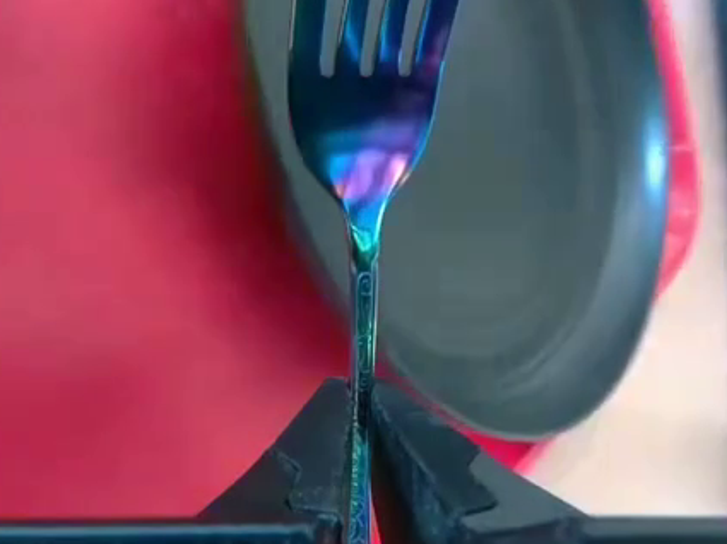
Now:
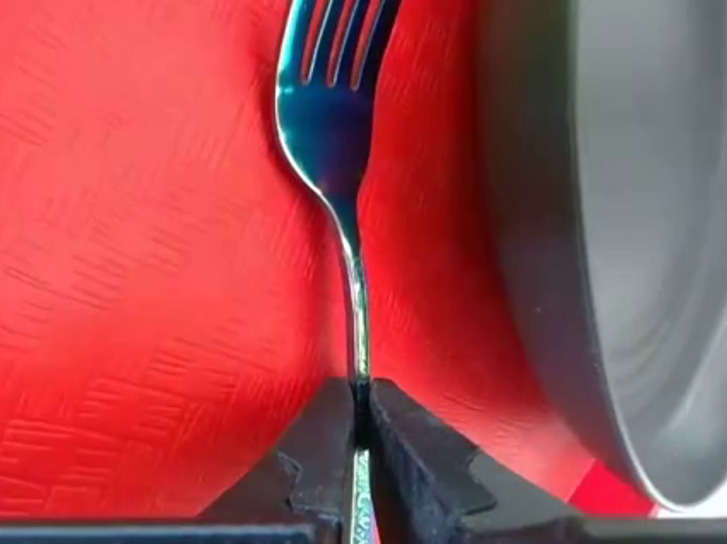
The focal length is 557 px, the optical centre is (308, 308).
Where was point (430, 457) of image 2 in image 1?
on the gripper
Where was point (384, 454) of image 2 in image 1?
on the gripper
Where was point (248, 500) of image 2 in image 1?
on the gripper
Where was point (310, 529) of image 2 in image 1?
on the gripper
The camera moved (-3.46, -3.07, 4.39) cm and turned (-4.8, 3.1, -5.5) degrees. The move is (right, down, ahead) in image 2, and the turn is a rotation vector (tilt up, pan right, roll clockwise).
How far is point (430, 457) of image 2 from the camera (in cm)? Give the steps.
In image 1: it moves with the camera, so can't triangulate
Depth ~ 7.2 cm
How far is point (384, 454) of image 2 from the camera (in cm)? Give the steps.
In image 1: it moves with the camera, so can't triangulate
Depth ~ 8.6 cm
